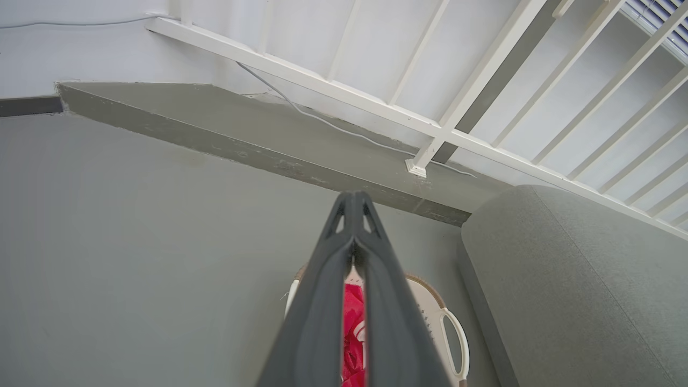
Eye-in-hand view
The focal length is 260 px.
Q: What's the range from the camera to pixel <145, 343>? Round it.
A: 39 cm.
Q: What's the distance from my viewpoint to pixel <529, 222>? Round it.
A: 54 cm.
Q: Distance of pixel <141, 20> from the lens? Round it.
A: 60 cm.
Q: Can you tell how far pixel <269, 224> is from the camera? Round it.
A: 63 cm.
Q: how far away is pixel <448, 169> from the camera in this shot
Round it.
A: 105 cm.
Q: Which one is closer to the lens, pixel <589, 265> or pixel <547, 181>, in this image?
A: Pixel <589, 265>.
